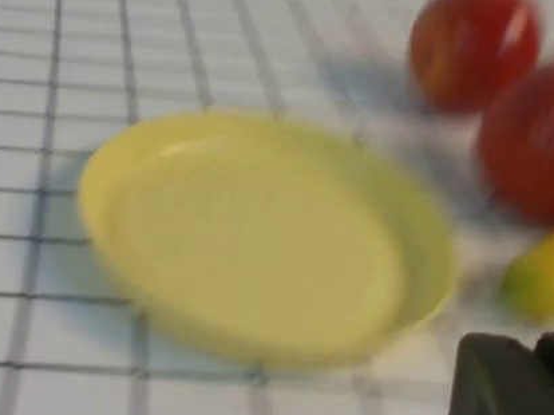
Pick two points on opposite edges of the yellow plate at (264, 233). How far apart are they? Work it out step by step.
Actual size ≈ 16.9 cm
Edges: (76, 196), (452, 285)
Size in the image = sqrt((452 - 76)^2 + (285 - 196)^2) = 386 px
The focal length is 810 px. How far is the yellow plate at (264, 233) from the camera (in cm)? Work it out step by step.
Distance from the camera = focal length * actual size / size in the image = 810 * 16.9 / 386 = 35.5 cm
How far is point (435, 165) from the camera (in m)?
0.439
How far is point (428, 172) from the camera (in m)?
0.433
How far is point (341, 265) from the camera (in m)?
0.361
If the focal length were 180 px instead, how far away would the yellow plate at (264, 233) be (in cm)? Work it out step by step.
Distance from the camera = focal length * actual size / size in the image = 180 * 16.9 / 386 = 7.9 cm
